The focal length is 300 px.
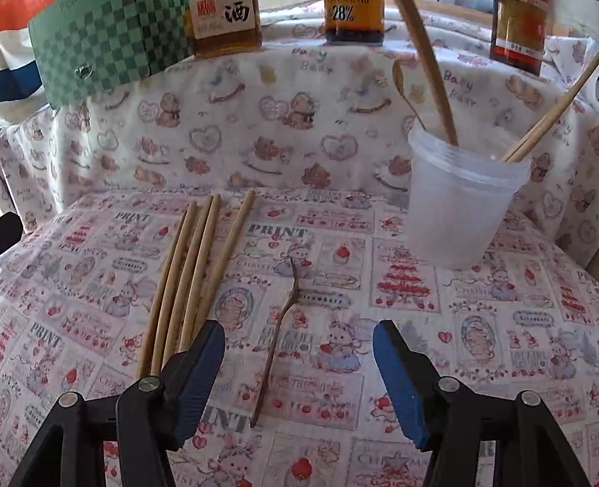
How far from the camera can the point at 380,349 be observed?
104 mm

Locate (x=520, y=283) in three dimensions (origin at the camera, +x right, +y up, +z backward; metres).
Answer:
(0.191, -0.034, -0.203)

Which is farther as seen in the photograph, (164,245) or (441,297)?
(164,245)

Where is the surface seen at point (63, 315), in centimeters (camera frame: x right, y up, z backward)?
(-21.3, -6.4, -19.9)

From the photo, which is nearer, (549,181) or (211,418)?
(211,418)

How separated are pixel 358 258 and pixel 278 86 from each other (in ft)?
0.547

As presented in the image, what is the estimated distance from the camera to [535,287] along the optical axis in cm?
19.6

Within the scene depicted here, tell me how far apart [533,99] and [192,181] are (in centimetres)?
37.7

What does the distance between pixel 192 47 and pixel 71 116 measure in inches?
7.47

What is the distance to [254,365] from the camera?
0.566 feet

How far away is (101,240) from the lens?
27.3 centimetres

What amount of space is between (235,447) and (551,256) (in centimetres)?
33.0

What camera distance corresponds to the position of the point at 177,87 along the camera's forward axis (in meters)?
0.244

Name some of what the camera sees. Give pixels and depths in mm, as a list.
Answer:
- cup (462, 208): 181 mm
- small spoon (273, 343): 182 mm

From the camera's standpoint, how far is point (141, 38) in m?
0.192

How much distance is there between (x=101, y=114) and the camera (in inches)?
10.37

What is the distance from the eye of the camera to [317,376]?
16.5cm

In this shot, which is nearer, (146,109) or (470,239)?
(470,239)
